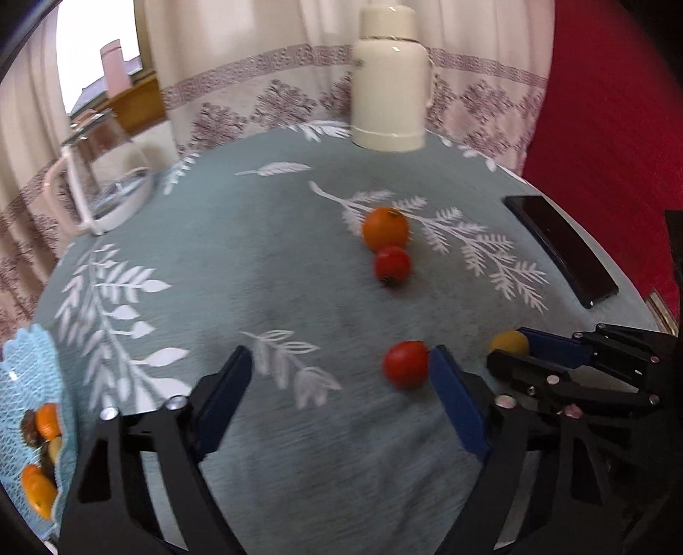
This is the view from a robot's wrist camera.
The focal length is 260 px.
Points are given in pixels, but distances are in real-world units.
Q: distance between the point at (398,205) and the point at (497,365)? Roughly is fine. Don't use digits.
Nineteen centimetres
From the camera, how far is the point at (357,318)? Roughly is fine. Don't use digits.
Eighteen centimetres
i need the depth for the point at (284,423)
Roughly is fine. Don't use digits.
Thirteen centimetres
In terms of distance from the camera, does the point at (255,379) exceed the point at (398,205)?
No
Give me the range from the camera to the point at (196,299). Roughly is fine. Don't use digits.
Twenty centimetres
